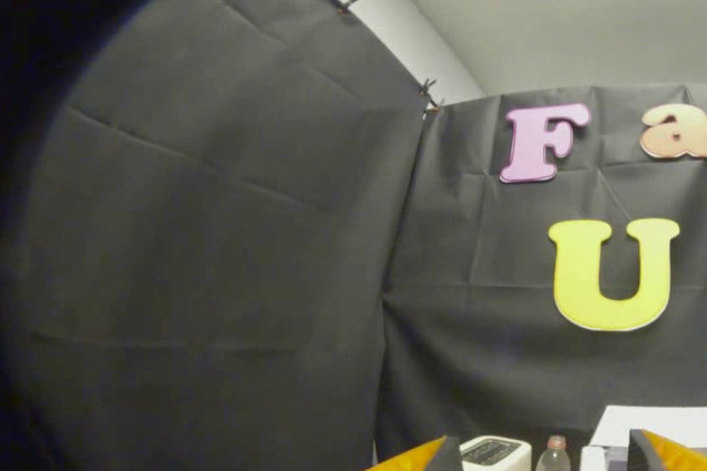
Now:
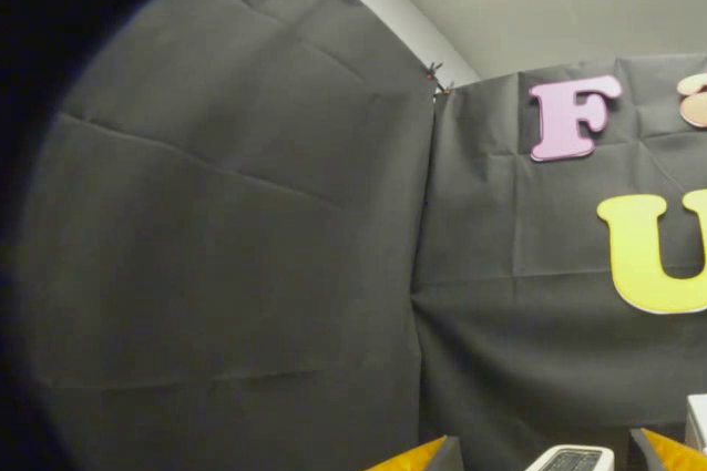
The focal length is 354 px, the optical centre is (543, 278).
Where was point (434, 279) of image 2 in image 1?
[403, 282]
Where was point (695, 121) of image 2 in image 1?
[653, 152]
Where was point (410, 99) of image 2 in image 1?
[401, 115]
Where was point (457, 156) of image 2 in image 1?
[435, 172]
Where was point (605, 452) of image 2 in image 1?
[523, 445]
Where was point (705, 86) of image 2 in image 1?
[669, 117]
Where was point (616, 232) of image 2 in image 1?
[562, 253]
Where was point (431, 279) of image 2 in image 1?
[400, 281]
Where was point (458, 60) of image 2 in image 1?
[459, 72]
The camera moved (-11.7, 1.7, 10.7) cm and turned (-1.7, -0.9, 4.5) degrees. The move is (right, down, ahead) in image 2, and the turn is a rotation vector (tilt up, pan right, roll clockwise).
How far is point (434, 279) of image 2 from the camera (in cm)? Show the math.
Match in image 1: (403, 282)
Lens distortion: too large to triangulate
Depth by eye ≈ 89.9 cm
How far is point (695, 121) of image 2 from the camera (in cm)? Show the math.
Match in image 1: (653, 152)
Lens distortion: too large to triangulate
Depth by eye ≈ 88.3 cm
